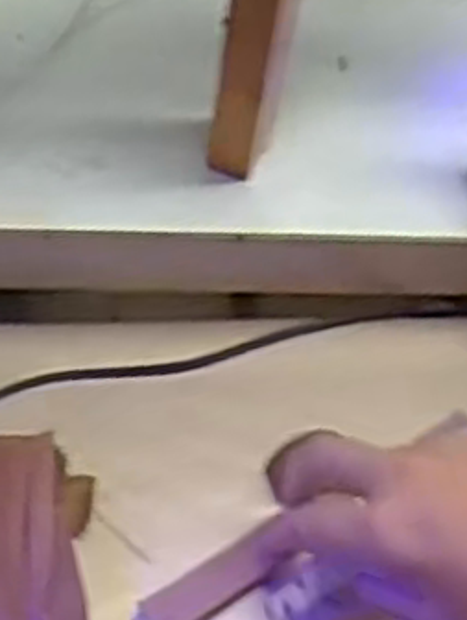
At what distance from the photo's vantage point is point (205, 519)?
507 millimetres

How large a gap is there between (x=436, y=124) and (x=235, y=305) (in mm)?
162

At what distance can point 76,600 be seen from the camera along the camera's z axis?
0.428 m

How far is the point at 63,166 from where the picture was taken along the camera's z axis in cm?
60.2

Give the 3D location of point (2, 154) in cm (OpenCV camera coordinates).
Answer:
(-11.8, -7.9, 61.1)

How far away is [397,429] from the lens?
54.9 centimetres

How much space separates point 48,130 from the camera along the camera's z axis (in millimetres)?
628

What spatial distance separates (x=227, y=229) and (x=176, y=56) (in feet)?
0.412

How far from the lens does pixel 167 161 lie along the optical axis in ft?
2.004

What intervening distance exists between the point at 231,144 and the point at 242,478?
17.3 centimetres

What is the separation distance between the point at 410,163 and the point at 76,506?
10.90 inches

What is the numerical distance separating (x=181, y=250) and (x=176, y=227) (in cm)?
1.1

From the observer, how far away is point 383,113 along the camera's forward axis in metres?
0.670

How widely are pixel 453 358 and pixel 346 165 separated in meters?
0.140

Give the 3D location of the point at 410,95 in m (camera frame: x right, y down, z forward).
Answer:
(0.097, -0.116, 0.671)

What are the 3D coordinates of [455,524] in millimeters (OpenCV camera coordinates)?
(78, 76, 412)

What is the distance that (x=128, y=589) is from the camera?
0.481 m

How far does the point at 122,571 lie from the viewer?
48.6 cm
